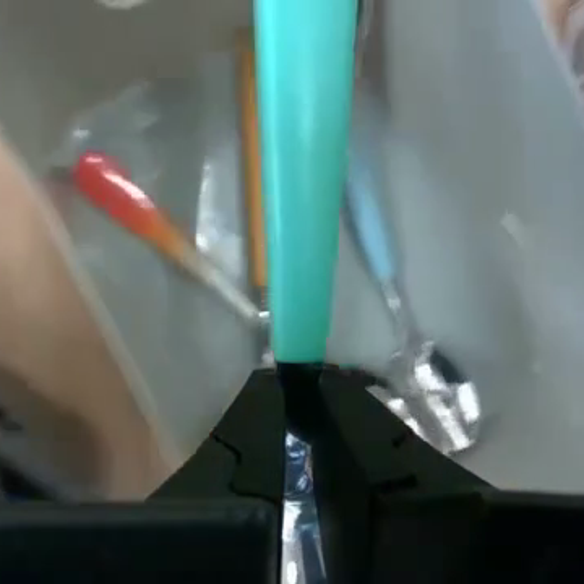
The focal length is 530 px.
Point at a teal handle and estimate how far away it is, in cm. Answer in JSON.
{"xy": [305, 26], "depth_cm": 7.5}
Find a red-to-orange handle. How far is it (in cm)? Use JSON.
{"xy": [103, 180], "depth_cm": 19.0}
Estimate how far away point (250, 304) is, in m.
0.199
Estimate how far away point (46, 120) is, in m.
0.191
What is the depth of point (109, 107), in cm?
19.3
